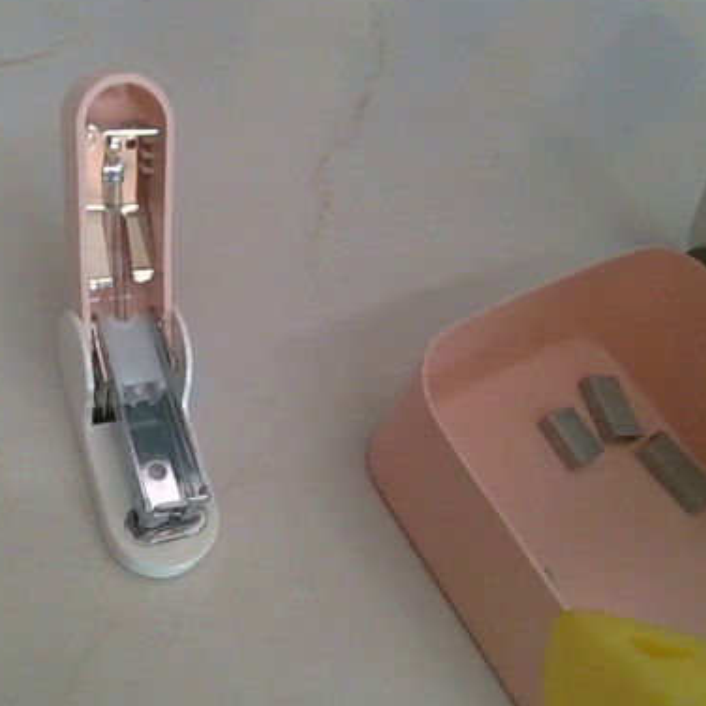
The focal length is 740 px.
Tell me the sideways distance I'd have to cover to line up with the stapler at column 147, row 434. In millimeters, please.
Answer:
24mm left, approximately.
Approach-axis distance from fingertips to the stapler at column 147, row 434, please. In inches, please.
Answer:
3.0in ahead.
